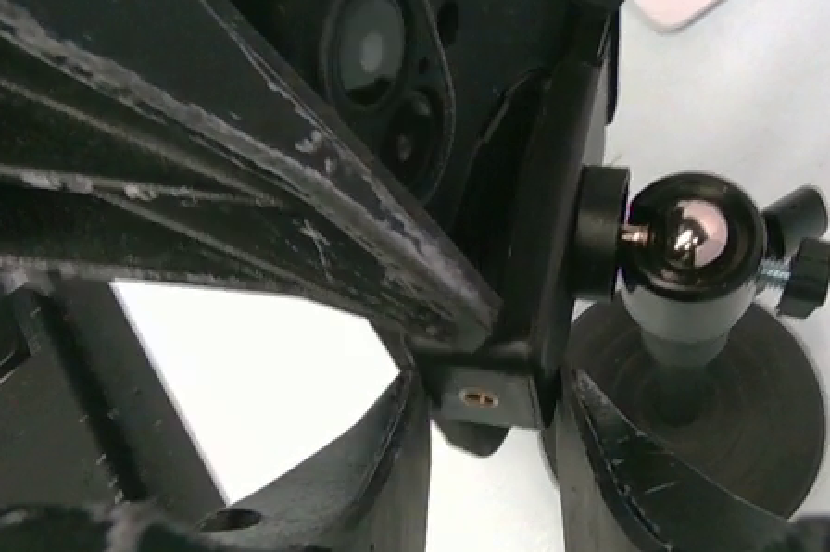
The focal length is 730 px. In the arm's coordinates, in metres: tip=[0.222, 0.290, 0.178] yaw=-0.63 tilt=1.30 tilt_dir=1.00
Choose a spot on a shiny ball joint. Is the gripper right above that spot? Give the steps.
Shiny ball joint: at (688, 249)
Going straight down, the gripper lands at: (495, 384)
Error right in the picture ≈ 0.040 m
Error up in the picture ≈ 0.019 m
Picture right, in the arm's axes = (cos(yaw), sin(yaw)) = (cos(-0.63), sin(-0.63)) = (0.808, -0.589)
Picture up, in the arm's axes = (-sin(yaw), cos(yaw)) = (0.589, 0.808)
Move = error right * picture right + error up * picture up = 0.040 * (0.808, -0.589) + 0.019 * (0.589, 0.808) = (0.044, -0.008) m
Target = tip + move = (0.222, 0.290) + (0.044, -0.008) = (0.266, 0.282) m
Distance to move = sqrt(0.044^2 + (-0.008)^2) = 0.045 m
Lined up (within 0.02 m)? 0.045 >= 0.02, so no
